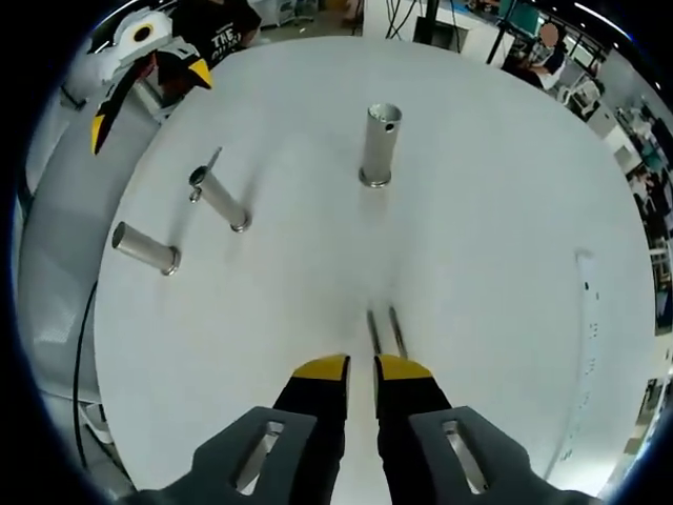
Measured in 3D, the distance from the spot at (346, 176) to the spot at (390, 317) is 4.2 inches.
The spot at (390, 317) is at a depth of 5.2 inches.
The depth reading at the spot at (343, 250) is 5.7 inches.
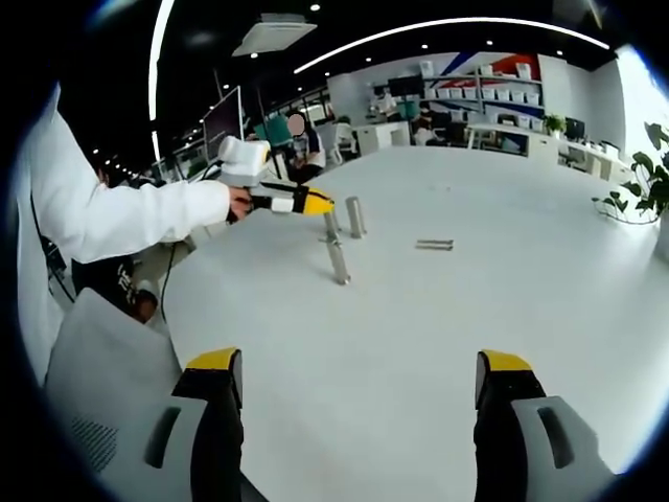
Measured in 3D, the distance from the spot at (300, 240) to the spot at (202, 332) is 9.1 inches.
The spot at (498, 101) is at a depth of 112.2 inches.
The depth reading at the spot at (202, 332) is 9.6 inches.
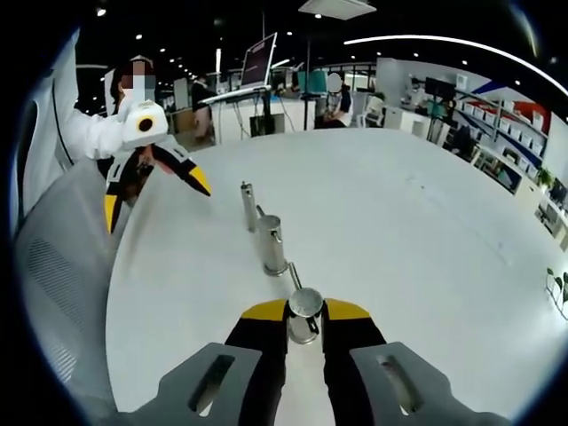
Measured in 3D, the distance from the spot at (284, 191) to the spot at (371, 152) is 12.8 inches.
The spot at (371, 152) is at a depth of 19.1 inches.
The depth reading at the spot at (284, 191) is 12.3 inches.
